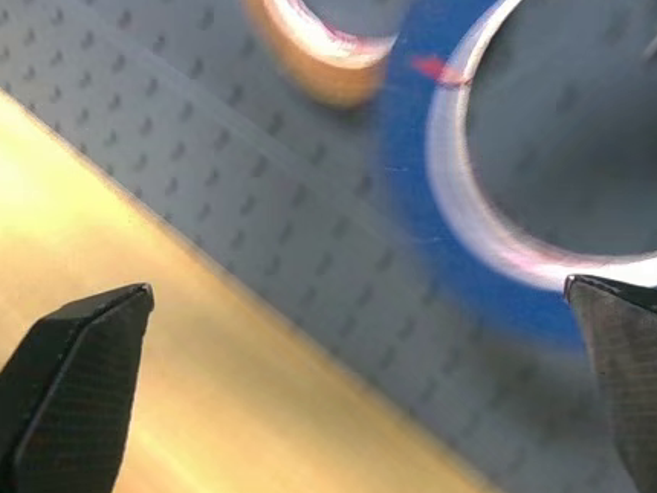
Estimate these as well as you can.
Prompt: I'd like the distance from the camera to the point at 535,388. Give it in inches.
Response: 9.6in

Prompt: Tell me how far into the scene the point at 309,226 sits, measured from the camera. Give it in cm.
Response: 27.0cm

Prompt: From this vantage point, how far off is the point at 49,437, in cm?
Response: 6.6cm

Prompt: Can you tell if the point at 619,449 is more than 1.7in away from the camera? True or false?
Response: True

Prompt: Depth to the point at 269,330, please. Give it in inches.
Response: 12.2in

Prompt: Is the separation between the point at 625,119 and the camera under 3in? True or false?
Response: False

